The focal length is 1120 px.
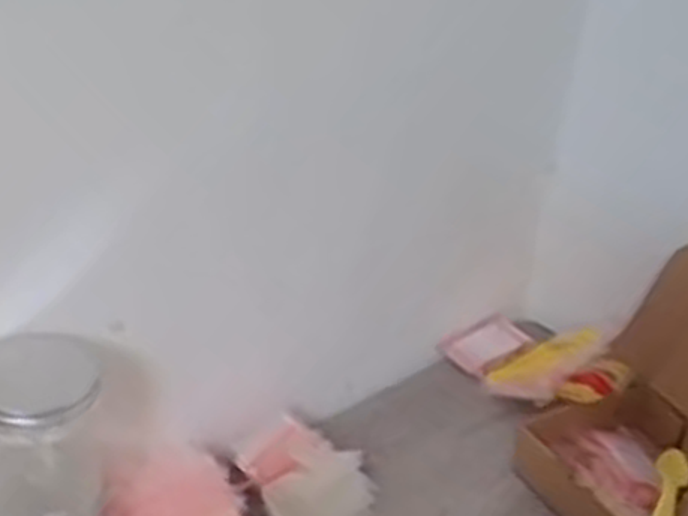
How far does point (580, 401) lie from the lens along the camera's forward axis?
112.9 centimetres

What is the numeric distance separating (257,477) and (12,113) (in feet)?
1.41

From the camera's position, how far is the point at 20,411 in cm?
74.6

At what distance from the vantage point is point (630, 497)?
1.05 m

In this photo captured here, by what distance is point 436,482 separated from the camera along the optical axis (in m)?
1.07

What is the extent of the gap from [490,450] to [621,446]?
0.12 m

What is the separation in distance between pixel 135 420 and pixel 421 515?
0.927ft

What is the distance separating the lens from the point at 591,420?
1115mm

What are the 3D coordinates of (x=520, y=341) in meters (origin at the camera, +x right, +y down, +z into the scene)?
(0.191, 0.090, 1.232)

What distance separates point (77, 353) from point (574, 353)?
572 mm

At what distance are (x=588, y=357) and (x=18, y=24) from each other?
65.0 centimetres

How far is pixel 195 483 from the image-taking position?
37.29 inches

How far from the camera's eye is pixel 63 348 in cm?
79.4

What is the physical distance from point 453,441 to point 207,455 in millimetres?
273

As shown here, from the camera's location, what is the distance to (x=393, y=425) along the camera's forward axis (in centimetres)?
114.1

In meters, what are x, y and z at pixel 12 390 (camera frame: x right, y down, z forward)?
(-0.226, 0.091, 0.759)

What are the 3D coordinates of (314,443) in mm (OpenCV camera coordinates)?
(-27, 160, 978)

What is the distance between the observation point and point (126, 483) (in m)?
0.91
